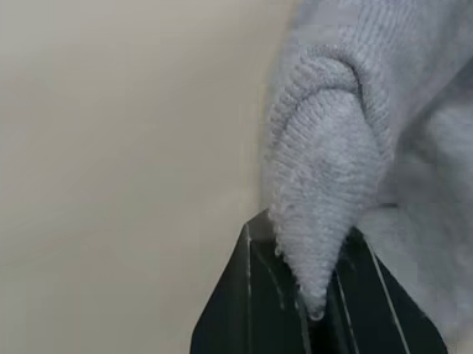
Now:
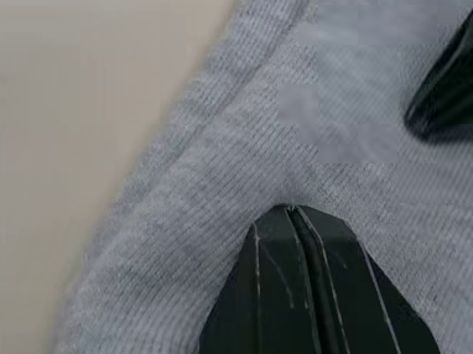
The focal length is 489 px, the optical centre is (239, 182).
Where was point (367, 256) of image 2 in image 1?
on the gripper
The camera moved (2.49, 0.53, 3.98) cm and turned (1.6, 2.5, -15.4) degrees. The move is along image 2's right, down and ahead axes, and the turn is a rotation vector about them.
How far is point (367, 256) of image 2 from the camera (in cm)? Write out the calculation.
In image 1: it moves with the camera, so can't triangulate
Depth ≈ 7.3 cm
